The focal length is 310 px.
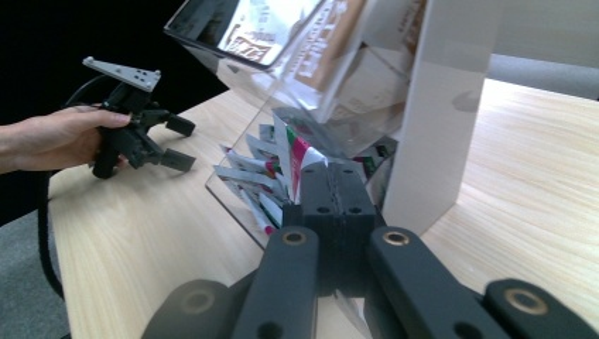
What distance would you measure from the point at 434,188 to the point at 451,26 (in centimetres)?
12.8

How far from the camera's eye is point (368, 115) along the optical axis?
166mm

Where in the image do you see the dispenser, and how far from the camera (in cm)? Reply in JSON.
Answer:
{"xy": [437, 106], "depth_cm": 19.4}

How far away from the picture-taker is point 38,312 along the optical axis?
3.512 feet

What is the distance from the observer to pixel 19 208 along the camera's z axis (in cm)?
115.8

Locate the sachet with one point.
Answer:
(294, 151)

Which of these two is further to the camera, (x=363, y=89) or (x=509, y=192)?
(x=509, y=192)

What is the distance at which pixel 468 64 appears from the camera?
7.66 inches

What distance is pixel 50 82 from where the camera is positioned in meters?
0.936

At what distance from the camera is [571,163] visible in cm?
30.9

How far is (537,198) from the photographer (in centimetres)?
28.5

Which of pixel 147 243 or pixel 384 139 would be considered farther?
pixel 147 243

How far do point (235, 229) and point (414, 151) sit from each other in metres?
0.200

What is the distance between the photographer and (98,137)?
0.403 m

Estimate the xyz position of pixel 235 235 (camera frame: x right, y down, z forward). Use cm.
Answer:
(-6.4, 6.6, 31.4)

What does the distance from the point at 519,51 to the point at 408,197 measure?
1715 mm

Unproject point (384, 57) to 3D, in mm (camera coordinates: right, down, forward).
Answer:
(44, -57, 154)

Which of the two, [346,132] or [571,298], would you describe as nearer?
[346,132]

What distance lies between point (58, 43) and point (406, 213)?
3.631 feet
